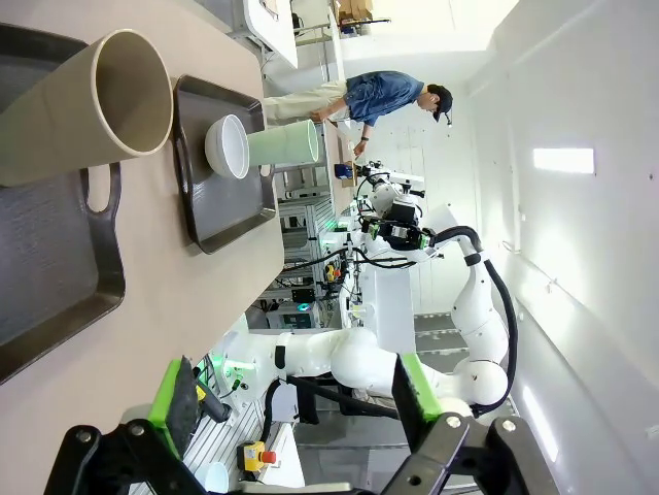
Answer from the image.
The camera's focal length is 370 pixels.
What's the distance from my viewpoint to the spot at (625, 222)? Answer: about 1.785 m
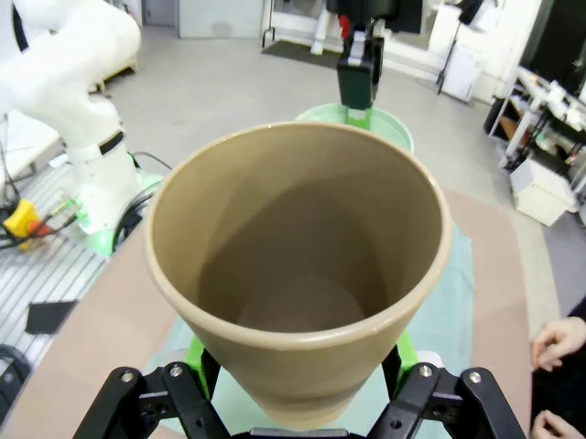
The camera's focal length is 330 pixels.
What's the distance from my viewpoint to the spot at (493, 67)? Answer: about 2.886 m
